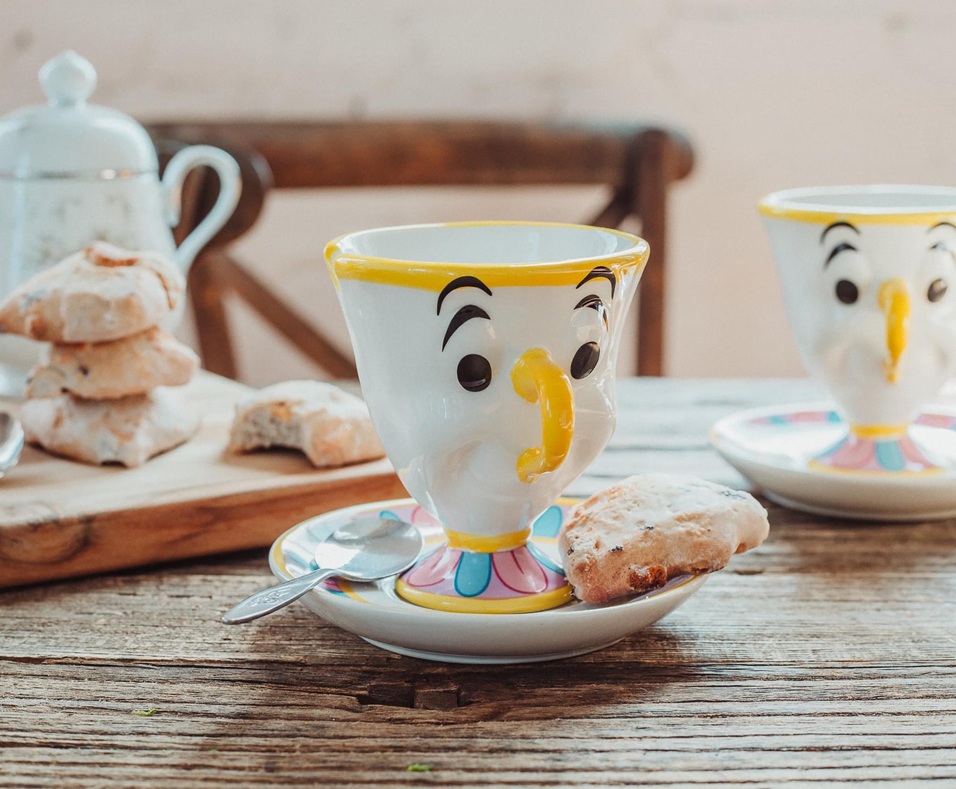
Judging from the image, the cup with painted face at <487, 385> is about 12.0 cm long.
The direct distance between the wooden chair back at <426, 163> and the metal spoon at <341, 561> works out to 77.9 cm.
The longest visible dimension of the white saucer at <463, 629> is 12.0 cm.
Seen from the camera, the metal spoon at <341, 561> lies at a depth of 52.7 cm.
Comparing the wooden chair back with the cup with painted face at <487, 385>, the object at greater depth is the wooden chair back.
